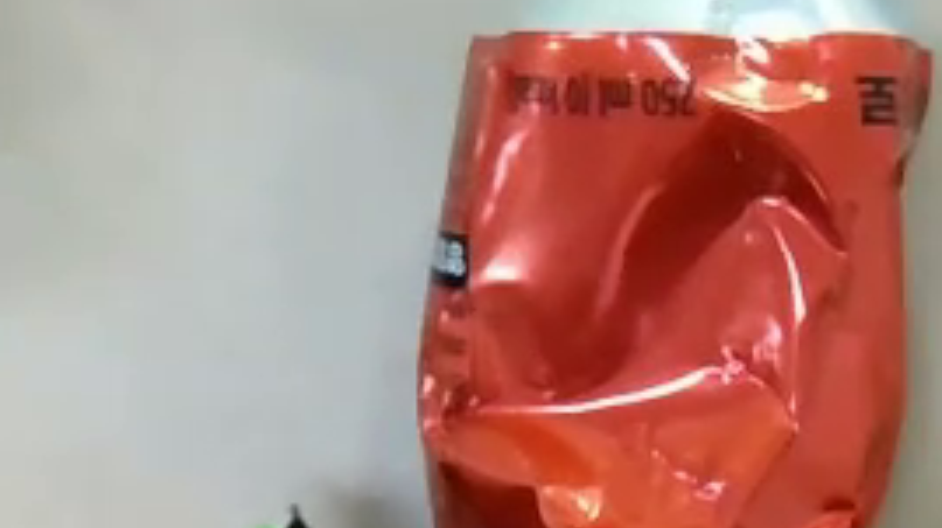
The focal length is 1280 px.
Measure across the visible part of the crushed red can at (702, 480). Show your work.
Actual size ≈ 4.7 cm
Edges: (428, 459), (882, 494)
Size in pixels = √((882 - 428)² + (494 - 459)²) = 455 px
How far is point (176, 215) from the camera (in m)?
0.17
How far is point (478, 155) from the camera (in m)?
0.13
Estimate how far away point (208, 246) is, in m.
0.17
